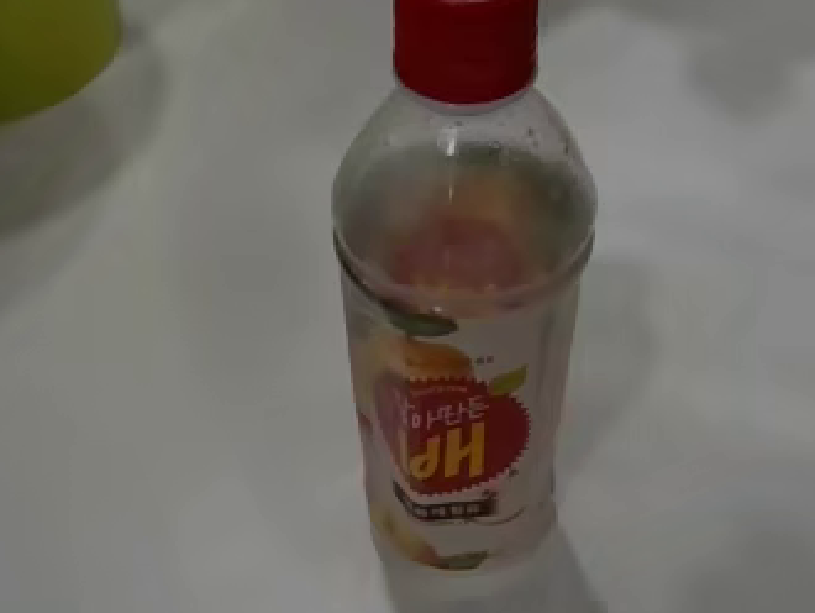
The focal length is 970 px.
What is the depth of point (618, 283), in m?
0.430
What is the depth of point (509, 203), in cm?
22.3
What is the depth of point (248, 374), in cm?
40.6
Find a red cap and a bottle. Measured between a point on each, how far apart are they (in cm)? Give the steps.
Red cap: at (463, 16), depth ≈ 19.2 cm
Bottle: at (463, 273), depth ≈ 22.9 cm
Difference across the image ≈ 4.5 cm
Depth difference = 22.9 − 19.2 = 3.7 cm
Distance = √(difference across the image² + depth difference²) = √(4.5² + 3.7²) = 5.8 cm
